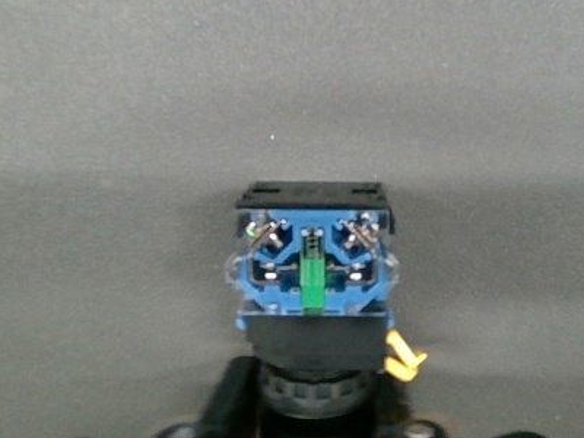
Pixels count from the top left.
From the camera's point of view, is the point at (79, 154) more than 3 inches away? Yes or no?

yes

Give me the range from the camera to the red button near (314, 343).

4.9 inches

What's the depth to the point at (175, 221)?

6.0 inches

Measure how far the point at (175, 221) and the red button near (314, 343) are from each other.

2.0 inches

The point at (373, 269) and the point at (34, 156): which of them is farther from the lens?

the point at (34, 156)

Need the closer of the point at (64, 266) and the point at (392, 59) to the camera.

the point at (392, 59)

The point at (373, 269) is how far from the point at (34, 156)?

3.6 inches

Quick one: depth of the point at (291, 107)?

5.5 inches

